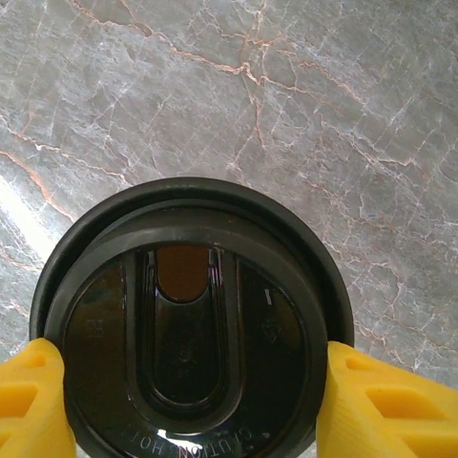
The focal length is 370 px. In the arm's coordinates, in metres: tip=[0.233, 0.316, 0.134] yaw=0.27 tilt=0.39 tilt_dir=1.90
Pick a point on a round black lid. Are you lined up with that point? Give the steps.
Round black lid: at (188, 325)
Where the gripper would land: (202, 355)
Offset right in the image: about -0.004 m
Offset up in the image: about 0.007 m
Image right, in the arm's axes = (cos(yaw), sin(yaw)) = (cos(0.27), sin(0.27)) = (0.964, 0.267)
Image up, in the arm's axes = (-sin(yaw), cos(yaw)) = (-0.267, 0.964)
Move = offset right * image right + offset up * image up = -0.004 * (0.964, 0.267) + 0.007 * (-0.267, 0.964) = (-0.006, 0.006) m
New position = tip + move = (0.233, 0.316) + (-0.006, 0.006) = (0.227, 0.322) m
Distance to move = sqrt((-0.006)^2 + 0.006^2) = 0.008 m
Lined up (within 0.02 m)? 0.008 < 0.02, so yes
